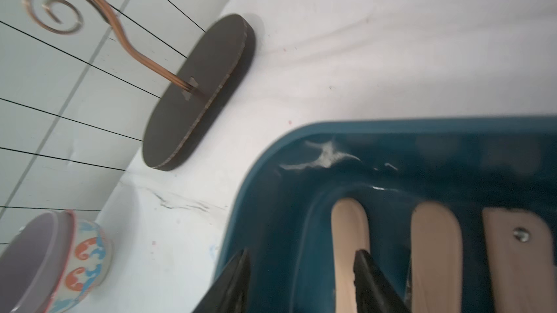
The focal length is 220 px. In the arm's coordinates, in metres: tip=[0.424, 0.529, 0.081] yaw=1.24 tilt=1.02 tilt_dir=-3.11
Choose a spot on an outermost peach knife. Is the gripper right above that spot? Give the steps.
Outermost peach knife: at (349, 229)
Where the gripper would land: (340, 260)
Offset right in the picture ~ 0.007 m
Offset up in the picture ~ 0.016 m
Picture right, in the arm's axes = (cos(yaw), sin(yaw)) = (cos(1.24), sin(1.24)) = (0.325, 0.946)
Picture up, in the arm's axes = (-sin(yaw), cos(yaw)) = (-0.946, 0.325)
Move = offset right * picture right + offset up * picture up = 0.007 * (0.325, 0.946) + 0.016 * (-0.946, 0.325) = (-0.013, 0.012) m
Goal = tip + move = (0.424, 0.529) + (-0.013, 0.012) = (0.411, 0.541) m
Length of the move = sqrt((-0.013)**2 + 0.012**2) = 0.018 m
Lined up (within 0.02 m)? 0.018 < 0.02, so yes
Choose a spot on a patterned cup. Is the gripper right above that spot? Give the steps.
Patterned cup: at (85, 264)
Where the gripper would land: (340, 260)
Offset right in the picture ~ -0.308 m
Offset up in the picture ~ -0.009 m
Picture right, in the arm's axes = (cos(yaw), sin(yaw)) = (cos(1.24), sin(1.24)) = (0.325, 0.946)
Picture up, in the arm's axes = (-sin(yaw), cos(yaw)) = (-0.946, 0.325)
Move = offset right * picture right + offset up * picture up = -0.308 * (0.325, 0.946) + (-0.009) * (-0.946, 0.325) = (-0.092, -0.294) m
Goal = tip + move = (0.424, 0.529) + (-0.092, -0.294) = (0.332, 0.235) m
Length of the move = sqrt((-0.092)**2 + (-0.294)**2) = 0.308 m
Lined up (within 0.02 m)? 0.308 >= 0.02, so no
